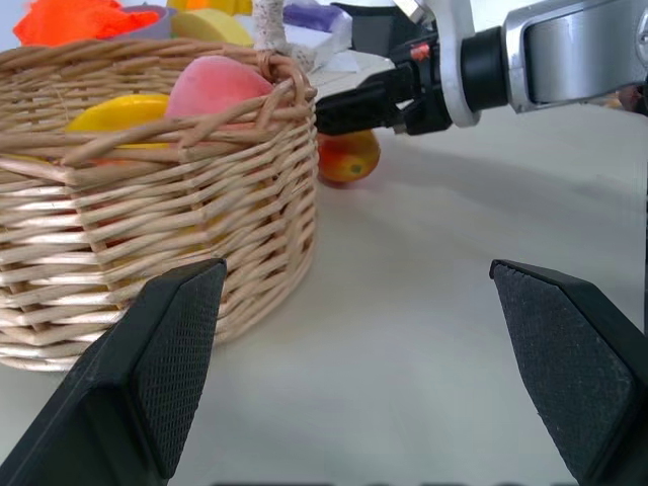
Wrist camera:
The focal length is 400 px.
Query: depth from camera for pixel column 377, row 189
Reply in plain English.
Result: About 12.9 in from the camera.
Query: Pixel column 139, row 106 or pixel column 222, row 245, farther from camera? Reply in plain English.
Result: Pixel column 139, row 106 sits farther back.
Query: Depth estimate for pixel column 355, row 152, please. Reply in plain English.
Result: The depth is 12.0 in.
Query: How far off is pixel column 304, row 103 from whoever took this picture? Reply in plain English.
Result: Maybe 7.2 in.
